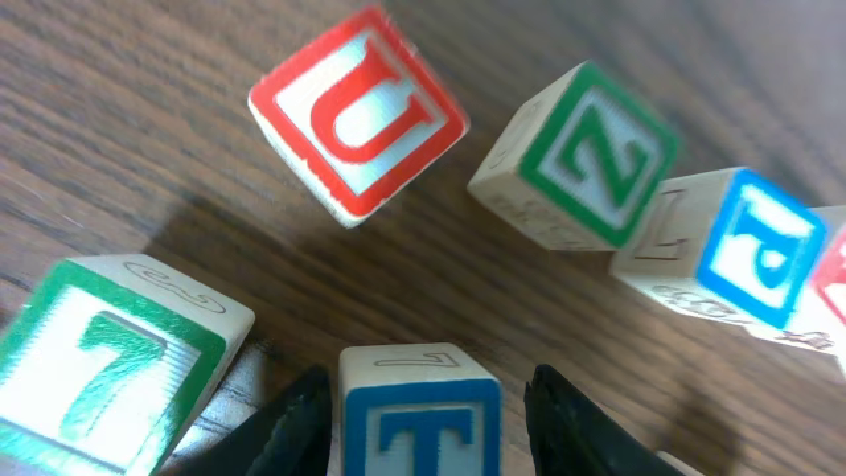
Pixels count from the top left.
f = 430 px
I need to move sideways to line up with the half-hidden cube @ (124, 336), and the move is 47 mm to the left.
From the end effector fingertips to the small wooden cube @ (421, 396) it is 17 mm.
